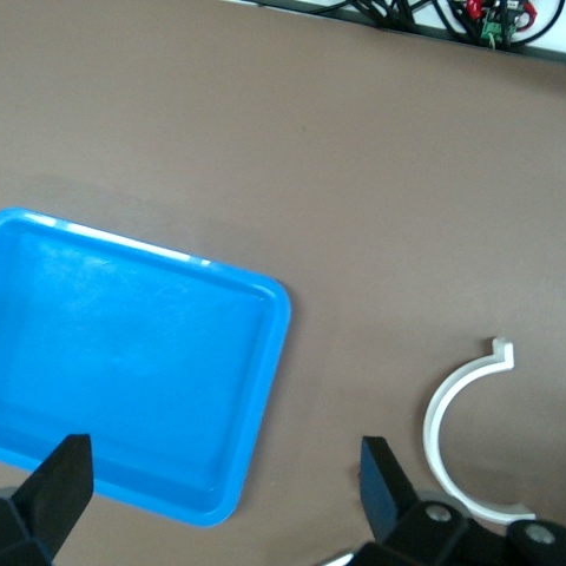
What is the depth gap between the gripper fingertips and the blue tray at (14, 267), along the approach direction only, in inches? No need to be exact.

14

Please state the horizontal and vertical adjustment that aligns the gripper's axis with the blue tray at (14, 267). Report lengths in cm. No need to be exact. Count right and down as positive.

(-26, -6)

